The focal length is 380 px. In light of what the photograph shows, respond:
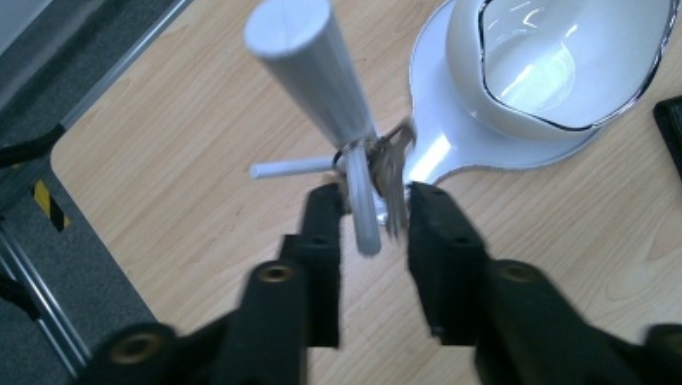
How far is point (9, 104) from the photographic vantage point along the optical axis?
3.998 ft

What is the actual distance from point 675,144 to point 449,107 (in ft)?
0.554

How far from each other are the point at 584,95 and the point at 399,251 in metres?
0.184

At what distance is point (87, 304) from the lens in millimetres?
1069

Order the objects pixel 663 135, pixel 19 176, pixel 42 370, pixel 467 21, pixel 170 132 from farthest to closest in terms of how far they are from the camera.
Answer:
pixel 19 176 > pixel 42 370 > pixel 170 132 > pixel 663 135 > pixel 467 21

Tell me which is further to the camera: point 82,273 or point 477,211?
point 82,273

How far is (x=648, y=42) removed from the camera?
0.800 ft

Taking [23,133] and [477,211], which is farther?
[23,133]

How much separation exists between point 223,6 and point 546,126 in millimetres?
331

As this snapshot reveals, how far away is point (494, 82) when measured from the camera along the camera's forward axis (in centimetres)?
30.5

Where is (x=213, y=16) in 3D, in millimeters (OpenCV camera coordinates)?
(-133, -184, 388)

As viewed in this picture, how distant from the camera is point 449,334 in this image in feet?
0.277

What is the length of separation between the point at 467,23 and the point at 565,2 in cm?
11.6

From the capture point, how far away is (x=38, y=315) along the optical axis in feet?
3.591

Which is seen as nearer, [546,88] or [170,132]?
[546,88]

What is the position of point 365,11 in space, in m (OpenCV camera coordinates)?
(0.023, -0.172, 0.356)

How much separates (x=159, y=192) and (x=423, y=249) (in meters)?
0.345

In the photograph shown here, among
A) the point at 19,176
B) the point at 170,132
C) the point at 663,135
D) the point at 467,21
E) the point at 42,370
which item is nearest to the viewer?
the point at 467,21

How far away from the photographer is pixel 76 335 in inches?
41.91

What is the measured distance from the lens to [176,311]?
0.353 m

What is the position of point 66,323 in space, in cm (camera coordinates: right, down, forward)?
(-80.3, 38.4, 107.6)

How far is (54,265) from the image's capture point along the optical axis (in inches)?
43.67

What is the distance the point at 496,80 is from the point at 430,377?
24.7cm
